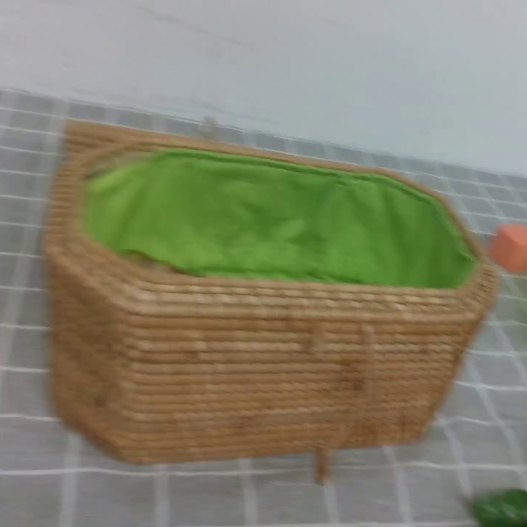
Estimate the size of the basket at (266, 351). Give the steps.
Real span ≈ 24.4 cm
Opposite edges: (46, 282), (468, 345)
Apparent span = √((468 − 46)² + (345 − 282)²) = 427 px
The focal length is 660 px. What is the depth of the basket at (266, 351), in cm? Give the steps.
Depth = focal length × real span ÷ apparent span = 660 × 24.4 ÷ 427 = 37.7 cm
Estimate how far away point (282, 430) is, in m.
0.41
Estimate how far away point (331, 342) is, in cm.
37.7
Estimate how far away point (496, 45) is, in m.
0.75
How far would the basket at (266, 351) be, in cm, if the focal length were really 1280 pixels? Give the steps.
Depth = focal length × real span ÷ apparent span = 1280 × 24.4 ÷ 427 = 73.1 cm
